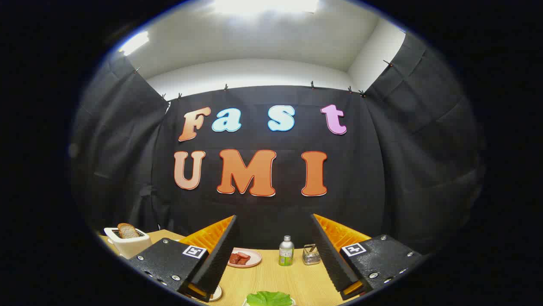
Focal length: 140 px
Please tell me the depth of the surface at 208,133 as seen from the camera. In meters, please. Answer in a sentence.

It's 1.060m away.

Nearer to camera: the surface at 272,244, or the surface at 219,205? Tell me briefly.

The surface at 272,244, I think.

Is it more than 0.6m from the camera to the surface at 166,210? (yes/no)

yes

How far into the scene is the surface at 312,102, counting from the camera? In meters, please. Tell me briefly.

Roughly 1.162m.

